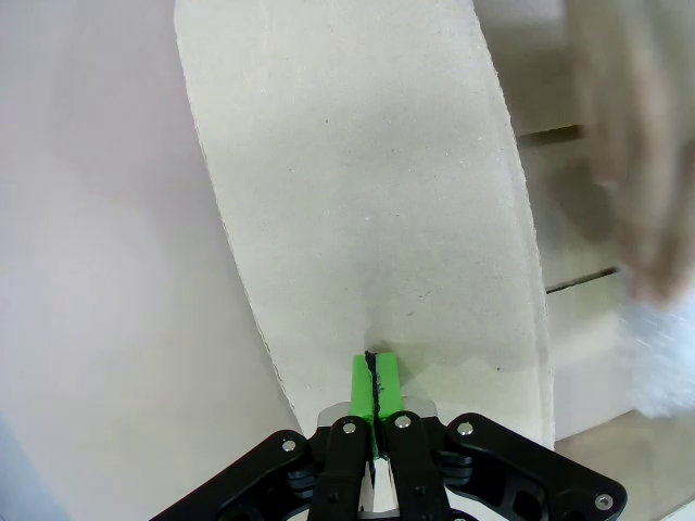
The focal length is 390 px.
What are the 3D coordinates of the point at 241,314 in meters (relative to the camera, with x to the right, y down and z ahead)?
(-0.064, 0.030, 0.236)

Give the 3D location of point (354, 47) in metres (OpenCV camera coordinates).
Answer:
(0.003, -0.080, 0.128)

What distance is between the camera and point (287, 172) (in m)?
0.14

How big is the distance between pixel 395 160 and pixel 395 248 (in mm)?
33

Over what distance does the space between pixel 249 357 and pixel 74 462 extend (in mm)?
253

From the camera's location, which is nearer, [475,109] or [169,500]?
[475,109]

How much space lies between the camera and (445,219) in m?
0.14

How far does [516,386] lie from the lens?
0.15 metres

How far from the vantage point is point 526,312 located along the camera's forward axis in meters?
0.15

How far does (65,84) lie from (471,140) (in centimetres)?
26.8

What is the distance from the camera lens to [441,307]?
0.494ft

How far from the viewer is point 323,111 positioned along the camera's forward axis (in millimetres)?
137

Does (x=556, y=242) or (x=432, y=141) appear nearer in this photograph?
(x=432, y=141)

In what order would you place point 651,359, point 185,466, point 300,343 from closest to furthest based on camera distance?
point 300,343
point 651,359
point 185,466

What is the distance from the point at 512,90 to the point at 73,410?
0.41 m

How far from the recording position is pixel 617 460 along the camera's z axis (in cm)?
20.2

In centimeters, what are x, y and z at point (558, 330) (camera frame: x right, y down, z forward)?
(13.8, 4.2, 22.6)

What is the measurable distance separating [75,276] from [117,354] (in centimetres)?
6.5

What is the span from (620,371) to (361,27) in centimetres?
27.7

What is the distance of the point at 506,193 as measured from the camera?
0.442 feet

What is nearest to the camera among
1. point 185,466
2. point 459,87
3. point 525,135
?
point 459,87

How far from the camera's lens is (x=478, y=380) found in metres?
0.16

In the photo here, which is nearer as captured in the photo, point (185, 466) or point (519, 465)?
point (519, 465)
